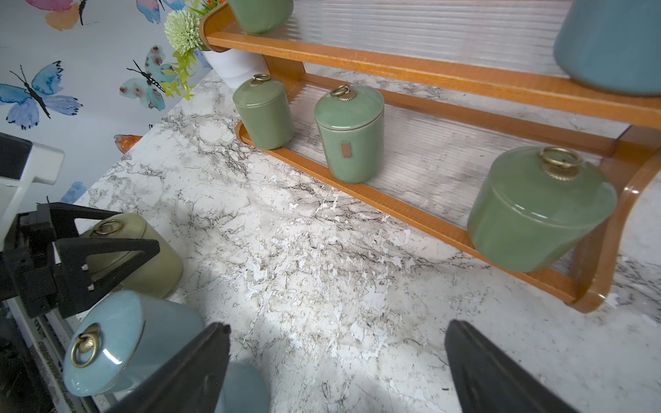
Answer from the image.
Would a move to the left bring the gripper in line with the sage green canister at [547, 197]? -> no
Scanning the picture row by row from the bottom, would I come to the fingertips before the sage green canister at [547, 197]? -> Yes.
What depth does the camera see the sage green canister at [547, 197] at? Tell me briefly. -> I'd estimate 6 in.
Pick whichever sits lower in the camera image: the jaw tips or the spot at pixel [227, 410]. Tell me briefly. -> In the camera image, the spot at pixel [227, 410] appears lower than the jaw tips.
